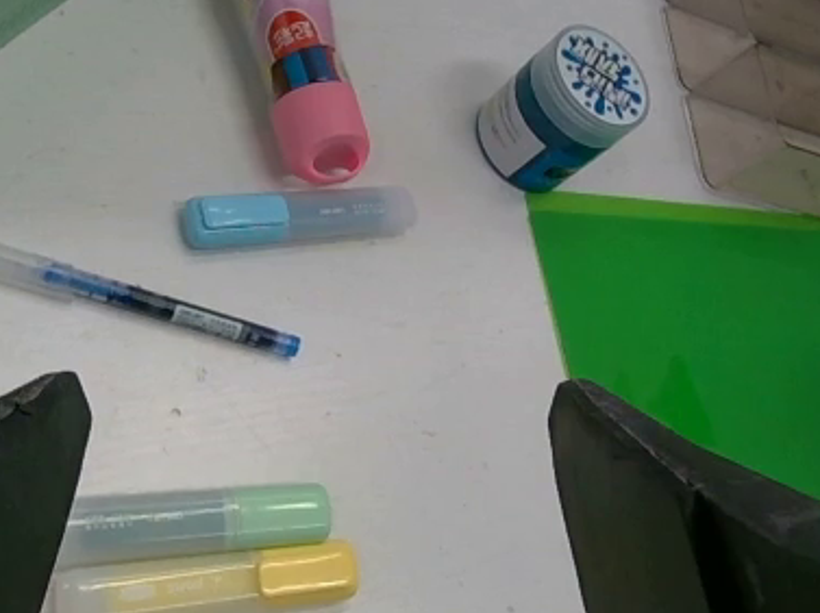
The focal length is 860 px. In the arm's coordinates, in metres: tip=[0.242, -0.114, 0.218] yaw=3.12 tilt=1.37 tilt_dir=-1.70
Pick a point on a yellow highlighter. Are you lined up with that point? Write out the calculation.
Yellow highlighter: pixel (96, 601)
Where the gripper would land if it went straight down: (84, 559)
Error right in the picture ≈ 0.006 m
Error up in the picture ≈ -0.014 m
Picture right, in the arm's axes = (cos(yaw), sin(yaw)) = (cos(3.12), sin(3.12)) = (-1.000, 0.022)
Picture up, in the arm's axes = (-sin(yaw), cos(yaw)) = (-0.022, -1.000)
Move = error right * picture right + error up * picture up = 0.006 * (-1.000, 0.022) + (-0.014) * (-0.022, -1.000) = (-0.006, 0.014) m
Goal = tip + move = (0.242, -0.114) + (-0.006, 0.014) = (0.236, -0.100) m
Length of the move = sqrt((-0.006)^2 + 0.014^2) = 0.015 m
Lined up (within 0.02 m)? 0.015 < 0.02, so yes
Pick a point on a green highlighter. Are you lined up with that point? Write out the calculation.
Green highlighter: pixel (112, 529)
Where the gripper would land if it went straight down: (84, 559)
Error right in the picture ≈ 0.008 m
Error up in the picture ≈ 0.011 m
Picture right, in the arm's axes = (cos(yaw), sin(yaw)) = (cos(3.12), sin(3.12)) = (-1.000, 0.022)
Picture up, in the arm's axes = (-sin(yaw), cos(yaw)) = (-0.022, -1.000)
Move = error right * picture right + error up * picture up = 0.008 * (-1.000, 0.022) + 0.011 * (-0.022, -1.000) = (-0.008, -0.011) m
Goal = tip + move = (0.242, -0.114) + (-0.008, -0.011) = (0.234, -0.125) m
Length of the move = sqrt((-0.008)^2 + (-0.011)^2) = 0.014 m
Lined up (within 0.02 m)? 0.014 < 0.02, so yes
